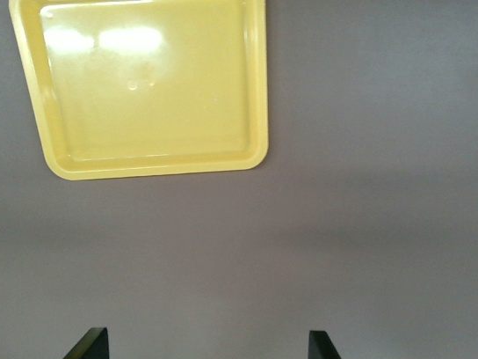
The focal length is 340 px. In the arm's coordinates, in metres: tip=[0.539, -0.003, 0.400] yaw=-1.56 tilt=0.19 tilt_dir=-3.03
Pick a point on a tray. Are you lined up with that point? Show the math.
Tray: at (147, 87)
Going straight down, the gripper lands at: (219, 174)
Offset right in the image ≈ -0.107 m
Offset up in the image ≈ 0.133 m
Image right, in the arm's axes = (cos(yaw), sin(yaw)) = (cos(-1.56), sin(-1.56)) = (0.011, -1.000)
Image up, in the arm's axes = (-sin(yaw), cos(yaw)) = (1.000, 0.011)
Move = offset right * image right + offset up * image up = -0.107 * (0.011, -1.000) + 0.133 * (1.000, 0.011) = (0.132, 0.108) m
New position = tip + move = (0.539, -0.003) + (0.132, 0.108) = (0.671, 0.105) m
Distance to move = sqrt(0.132^2 + 0.108^2) = 0.171 m
Lined up (within 0.02 m)? 0.171 >= 0.02, so no
